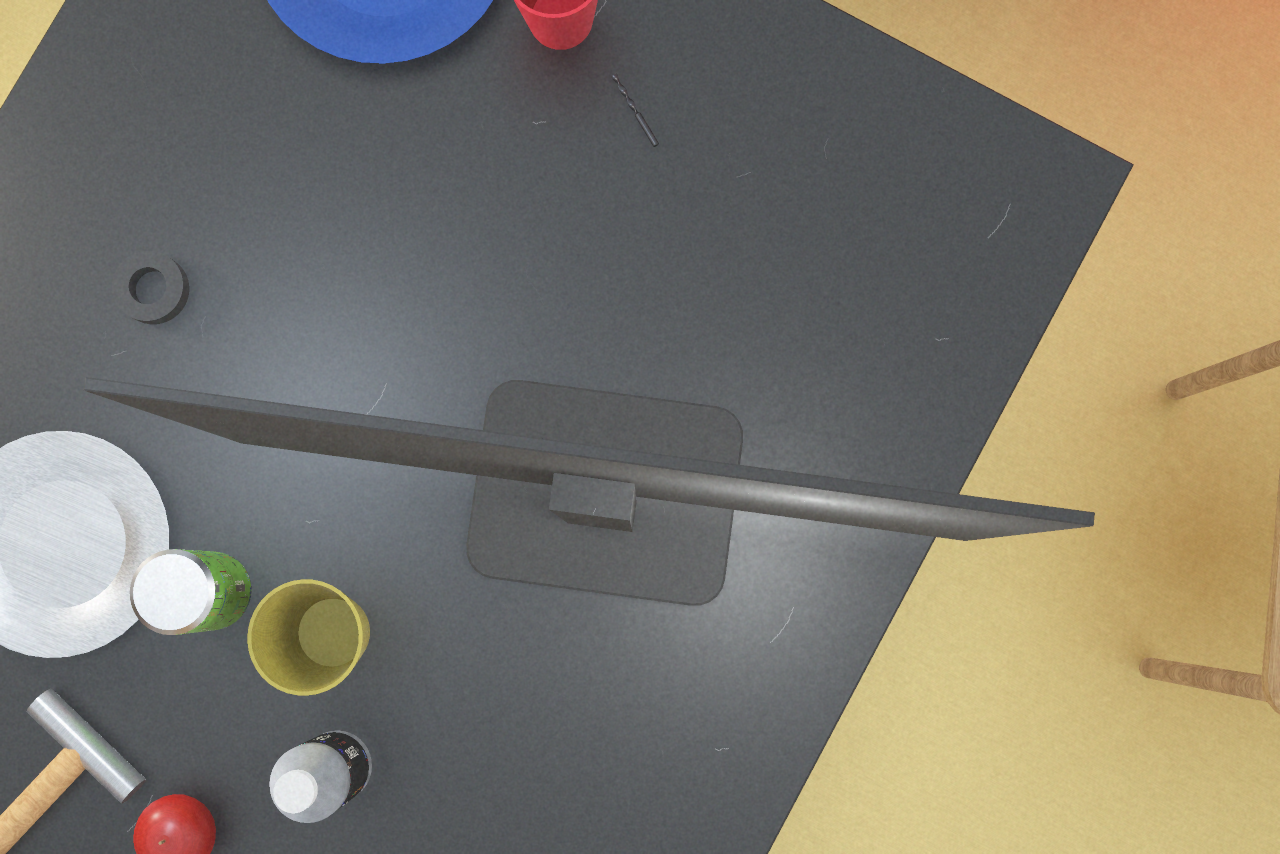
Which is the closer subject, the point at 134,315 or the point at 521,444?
the point at 521,444

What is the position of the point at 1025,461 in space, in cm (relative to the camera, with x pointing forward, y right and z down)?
(215.6, 52.6, 4.7)

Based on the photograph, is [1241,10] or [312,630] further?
[1241,10]

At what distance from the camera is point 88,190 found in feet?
4.50

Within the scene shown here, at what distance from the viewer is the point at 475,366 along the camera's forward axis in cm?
135.5

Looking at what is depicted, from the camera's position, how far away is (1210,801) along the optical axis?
211.2 centimetres

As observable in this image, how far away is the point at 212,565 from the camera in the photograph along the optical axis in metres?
1.24

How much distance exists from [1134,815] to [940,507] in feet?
4.50

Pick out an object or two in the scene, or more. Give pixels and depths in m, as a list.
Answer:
- cup (307, 637): 1.330 m
- bottle (320, 776): 1.186 m

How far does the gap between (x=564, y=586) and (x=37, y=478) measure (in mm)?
457

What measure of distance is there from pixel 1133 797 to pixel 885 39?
119.4 cm

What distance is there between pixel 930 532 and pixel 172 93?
75.1 cm

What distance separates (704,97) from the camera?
1.38 metres

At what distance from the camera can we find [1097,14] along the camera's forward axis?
221.5 centimetres

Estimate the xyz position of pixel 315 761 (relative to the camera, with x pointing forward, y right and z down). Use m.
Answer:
(1.195, -0.245, 0.253)

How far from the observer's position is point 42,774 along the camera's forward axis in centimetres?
130.2

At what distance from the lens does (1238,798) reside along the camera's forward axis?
6.929 feet

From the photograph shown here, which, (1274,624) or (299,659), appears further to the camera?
(1274,624)
